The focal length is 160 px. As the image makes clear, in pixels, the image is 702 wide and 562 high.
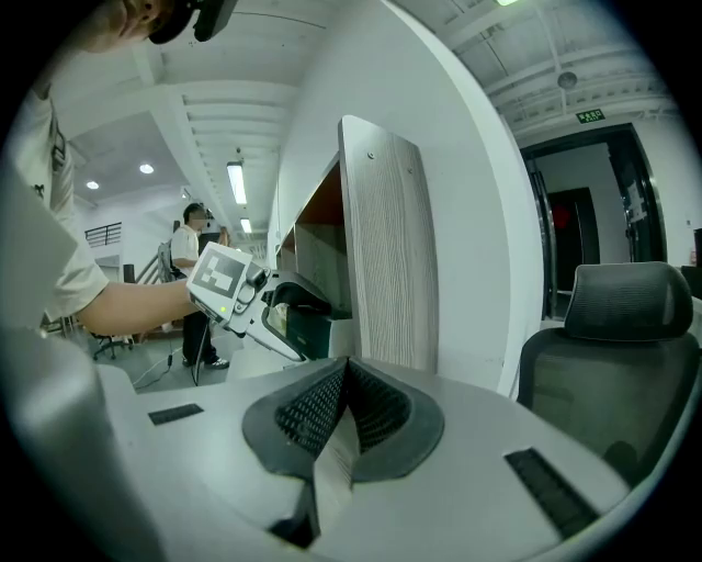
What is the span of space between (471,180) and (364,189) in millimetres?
134

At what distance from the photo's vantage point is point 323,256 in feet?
1.315

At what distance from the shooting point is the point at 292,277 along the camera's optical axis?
0.263 meters

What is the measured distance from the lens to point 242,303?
19.9 centimetres

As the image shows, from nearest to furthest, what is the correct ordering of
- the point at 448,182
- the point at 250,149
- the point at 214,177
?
1. the point at 448,182
2. the point at 250,149
3. the point at 214,177

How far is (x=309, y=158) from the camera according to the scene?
676mm

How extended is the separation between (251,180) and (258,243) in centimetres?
295.7

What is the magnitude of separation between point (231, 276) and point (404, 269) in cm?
20.9

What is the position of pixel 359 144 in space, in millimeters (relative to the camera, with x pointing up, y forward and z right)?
(147, 153, 8)

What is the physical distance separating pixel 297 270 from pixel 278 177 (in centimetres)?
204.5

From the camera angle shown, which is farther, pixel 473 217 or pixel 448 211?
pixel 448 211

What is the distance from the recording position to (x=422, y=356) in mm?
201

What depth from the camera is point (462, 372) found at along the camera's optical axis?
7.41 inches

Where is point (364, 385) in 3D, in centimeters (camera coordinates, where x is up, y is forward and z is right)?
(-6.8, 9.3, 0.8)

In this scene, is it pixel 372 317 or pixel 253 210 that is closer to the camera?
pixel 372 317

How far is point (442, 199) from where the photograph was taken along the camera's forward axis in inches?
7.71

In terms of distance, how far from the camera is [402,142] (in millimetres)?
188

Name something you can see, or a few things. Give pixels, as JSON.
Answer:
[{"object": "chair", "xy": [613, 319]}]
